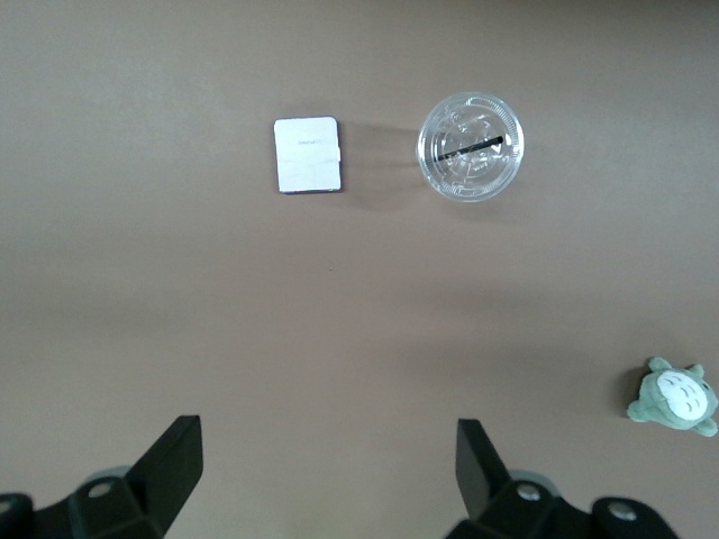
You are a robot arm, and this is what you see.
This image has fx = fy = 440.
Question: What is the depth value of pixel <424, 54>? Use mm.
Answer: 514 mm

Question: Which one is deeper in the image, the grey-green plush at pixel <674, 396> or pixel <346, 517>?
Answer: Pixel <346, 517>

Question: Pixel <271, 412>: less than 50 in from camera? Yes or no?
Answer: Yes

